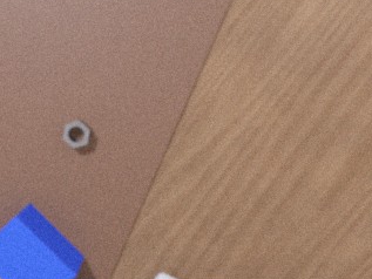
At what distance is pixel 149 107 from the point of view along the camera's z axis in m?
0.298

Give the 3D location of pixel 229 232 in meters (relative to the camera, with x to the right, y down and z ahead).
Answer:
(0.036, 0.078, 0.321)

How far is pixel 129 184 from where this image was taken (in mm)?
305

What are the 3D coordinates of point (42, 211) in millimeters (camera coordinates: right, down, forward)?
(-118, 59, 302)

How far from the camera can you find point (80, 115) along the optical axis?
0.294 m

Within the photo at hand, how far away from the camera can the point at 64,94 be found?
0.291 meters

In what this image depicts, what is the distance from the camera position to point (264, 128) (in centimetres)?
31.2

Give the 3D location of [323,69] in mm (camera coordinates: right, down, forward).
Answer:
(106, -54, 310)

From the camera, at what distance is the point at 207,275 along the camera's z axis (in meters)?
0.325

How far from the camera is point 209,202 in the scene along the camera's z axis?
0.316m

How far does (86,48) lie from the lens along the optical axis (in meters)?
0.288

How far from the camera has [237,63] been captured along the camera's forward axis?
0.303m
